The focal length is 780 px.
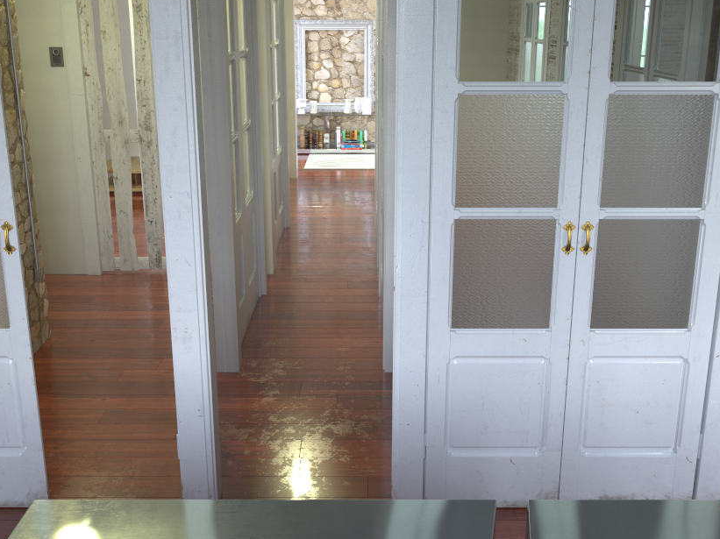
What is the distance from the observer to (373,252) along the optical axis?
246 inches

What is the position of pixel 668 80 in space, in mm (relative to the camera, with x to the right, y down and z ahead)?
(1027, -630, 2548)

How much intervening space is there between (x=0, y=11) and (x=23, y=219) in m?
1.09

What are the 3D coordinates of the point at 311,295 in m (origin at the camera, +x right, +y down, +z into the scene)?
(-0.33, 0.18, 5.29)

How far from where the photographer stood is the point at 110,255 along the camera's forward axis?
572 cm

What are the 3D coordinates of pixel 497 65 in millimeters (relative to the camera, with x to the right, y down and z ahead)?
(456, -676, 2534)

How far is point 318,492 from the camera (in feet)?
10.3

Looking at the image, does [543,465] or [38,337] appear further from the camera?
[38,337]

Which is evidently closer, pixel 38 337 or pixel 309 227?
pixel 38 337

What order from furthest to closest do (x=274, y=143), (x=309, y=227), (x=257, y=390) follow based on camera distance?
(x=309, y=227)
(x=274, y=143)
(x=257, y=390)

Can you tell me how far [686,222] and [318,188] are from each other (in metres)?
6.10

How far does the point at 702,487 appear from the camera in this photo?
9.83 ft

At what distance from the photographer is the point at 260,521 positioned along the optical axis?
1.90 meters

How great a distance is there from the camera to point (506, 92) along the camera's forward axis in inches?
101

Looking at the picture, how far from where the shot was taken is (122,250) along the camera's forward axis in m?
5.71

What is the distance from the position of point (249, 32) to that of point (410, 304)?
2653 mm

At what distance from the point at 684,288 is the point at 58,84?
4329mm

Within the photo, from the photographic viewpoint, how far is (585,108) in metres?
2.56

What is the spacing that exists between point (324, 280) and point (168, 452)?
237cm

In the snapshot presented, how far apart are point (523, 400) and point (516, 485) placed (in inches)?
13.8

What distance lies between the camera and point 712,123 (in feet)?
8.51

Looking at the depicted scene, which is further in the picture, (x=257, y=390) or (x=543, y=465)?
(x=257, y=390)

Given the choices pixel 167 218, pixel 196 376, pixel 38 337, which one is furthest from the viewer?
pixel 38 337
